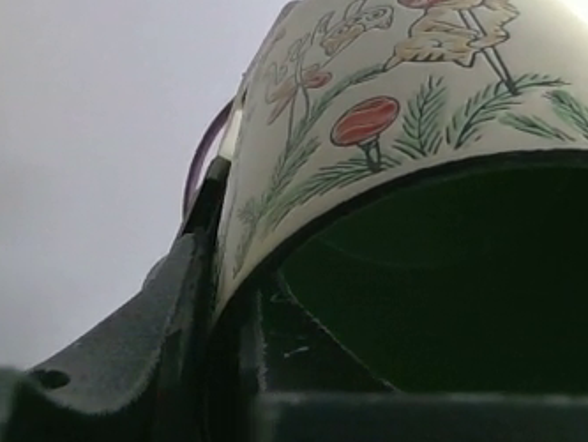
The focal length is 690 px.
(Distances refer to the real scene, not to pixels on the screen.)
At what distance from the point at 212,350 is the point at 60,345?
0.648 meters

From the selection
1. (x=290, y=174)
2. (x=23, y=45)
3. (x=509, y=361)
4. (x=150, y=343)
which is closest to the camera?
(x=150, y=343)

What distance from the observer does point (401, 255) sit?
0.603 ft

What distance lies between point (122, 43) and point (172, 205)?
0.169 meters

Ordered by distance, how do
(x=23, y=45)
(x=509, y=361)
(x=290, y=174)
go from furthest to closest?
(x=23, y=45), (x=509, y=361), (x=290, y=174)

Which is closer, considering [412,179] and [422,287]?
[412,179]

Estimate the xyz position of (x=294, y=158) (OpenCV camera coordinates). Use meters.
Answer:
(0.000, -0.010, 0.111)

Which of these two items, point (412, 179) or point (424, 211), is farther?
point (424, 211)

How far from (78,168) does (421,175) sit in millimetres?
621

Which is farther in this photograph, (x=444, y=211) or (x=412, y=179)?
(x=444, y=211)

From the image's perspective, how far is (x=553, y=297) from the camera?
6.55 inches

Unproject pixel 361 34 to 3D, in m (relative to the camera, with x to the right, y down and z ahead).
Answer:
(0.012, -0.034, 0.126)

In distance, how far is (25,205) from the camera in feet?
2.172

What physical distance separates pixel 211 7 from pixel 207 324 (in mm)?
621

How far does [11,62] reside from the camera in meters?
0.642

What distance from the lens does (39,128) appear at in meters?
0.656

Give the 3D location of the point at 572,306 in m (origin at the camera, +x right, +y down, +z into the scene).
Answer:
(0.063, 0.019, 0.162)

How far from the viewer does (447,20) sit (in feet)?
0.398

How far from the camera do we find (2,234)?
26.02 inches

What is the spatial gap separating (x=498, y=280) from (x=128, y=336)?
11.2cm

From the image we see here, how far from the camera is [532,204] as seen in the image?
6.85 inches

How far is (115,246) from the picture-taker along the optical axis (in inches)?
27.04

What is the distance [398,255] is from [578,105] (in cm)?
8.8
